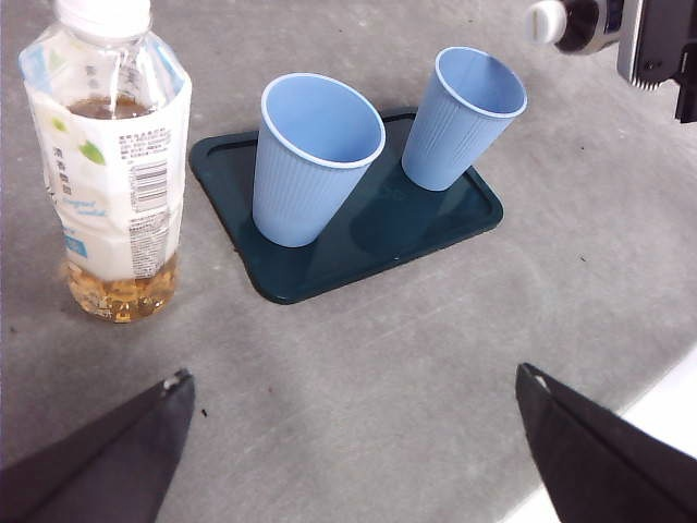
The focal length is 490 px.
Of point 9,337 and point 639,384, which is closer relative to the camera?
point 9,337

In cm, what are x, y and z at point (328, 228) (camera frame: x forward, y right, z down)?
(40.9, -2.4, -2.8)

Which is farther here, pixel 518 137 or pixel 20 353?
pixel 518 137

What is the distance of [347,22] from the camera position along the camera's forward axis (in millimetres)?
589

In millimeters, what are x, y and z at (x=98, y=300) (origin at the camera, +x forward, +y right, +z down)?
(289, -150, 22)

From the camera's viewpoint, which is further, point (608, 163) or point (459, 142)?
point (608, 163)

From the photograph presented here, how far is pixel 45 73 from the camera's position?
18.4cm

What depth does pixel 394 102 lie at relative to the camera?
53.6 cm

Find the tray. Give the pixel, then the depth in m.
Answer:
(381, 223), 0.432 m

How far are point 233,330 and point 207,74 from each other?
26.0 cm

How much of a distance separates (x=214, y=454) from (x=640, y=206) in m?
0.542

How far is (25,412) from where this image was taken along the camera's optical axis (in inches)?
10.81

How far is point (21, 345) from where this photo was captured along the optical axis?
0.957ft

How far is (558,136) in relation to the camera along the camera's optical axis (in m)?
0.608

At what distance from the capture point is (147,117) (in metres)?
0.195

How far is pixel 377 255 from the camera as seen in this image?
41.2cm

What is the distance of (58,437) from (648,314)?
0.503 meters

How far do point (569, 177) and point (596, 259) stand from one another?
11.4cm
